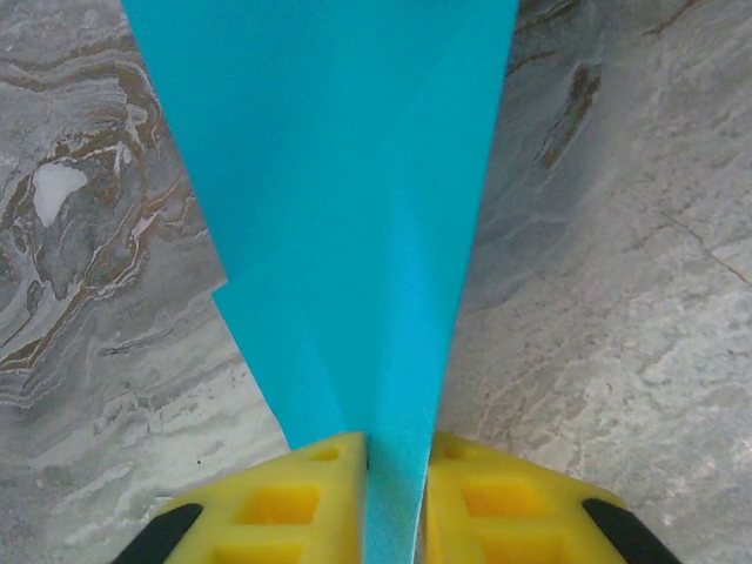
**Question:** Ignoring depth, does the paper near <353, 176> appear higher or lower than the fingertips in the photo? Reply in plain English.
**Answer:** In the photo, the paper near <353, 176> appears higher than the fingertips.

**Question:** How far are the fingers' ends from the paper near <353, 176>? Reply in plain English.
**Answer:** The paper near <353, 176> is located 2.4 in from the end effector's fingertips.

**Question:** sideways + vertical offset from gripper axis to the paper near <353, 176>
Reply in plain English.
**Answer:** To line the gripper up with the paper near <353, 176> in its own frame, it should move 0.3 in to the left and 1.9 in up.

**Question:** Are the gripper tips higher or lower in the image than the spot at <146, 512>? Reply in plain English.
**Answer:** In the image, the gripper tips appear higher than the spot at <146, 512>.

